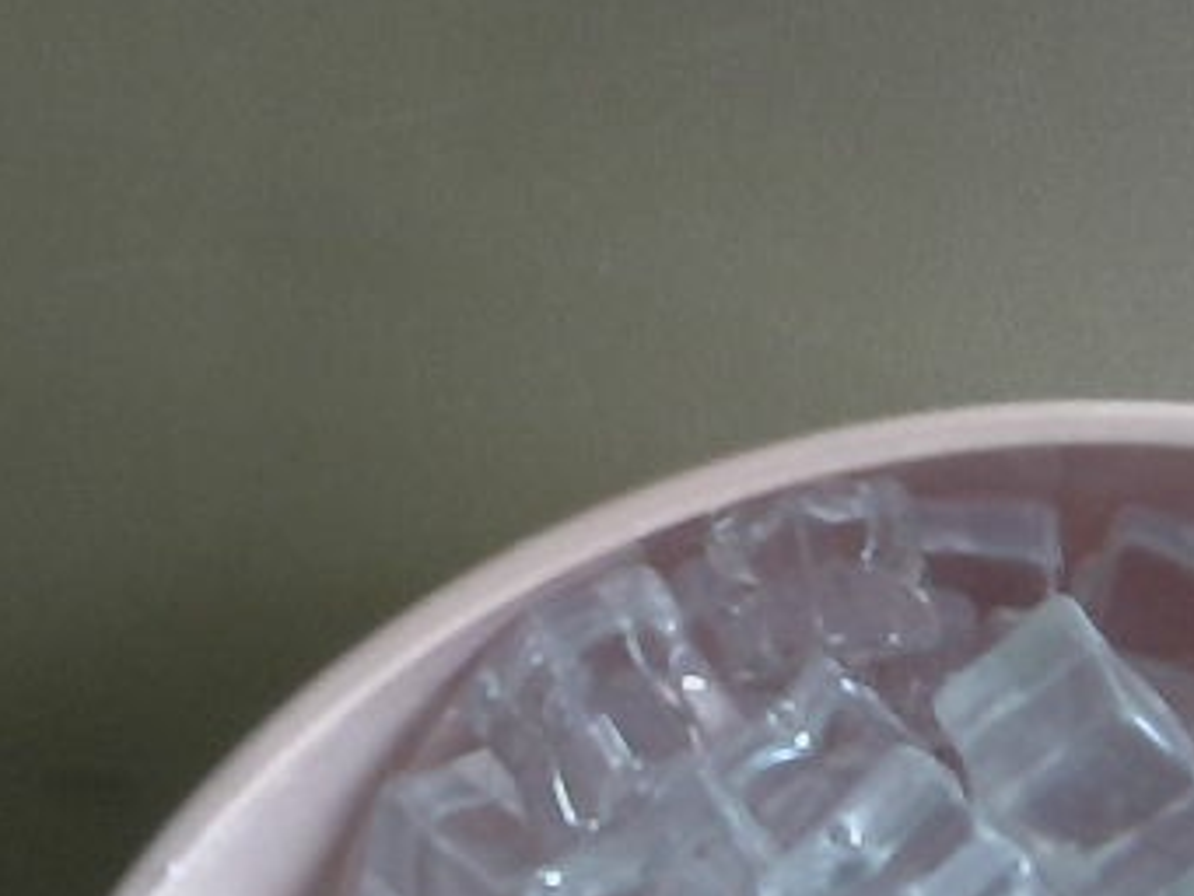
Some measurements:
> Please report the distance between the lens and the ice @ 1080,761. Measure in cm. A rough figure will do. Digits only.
17
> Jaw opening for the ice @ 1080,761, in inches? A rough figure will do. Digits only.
1
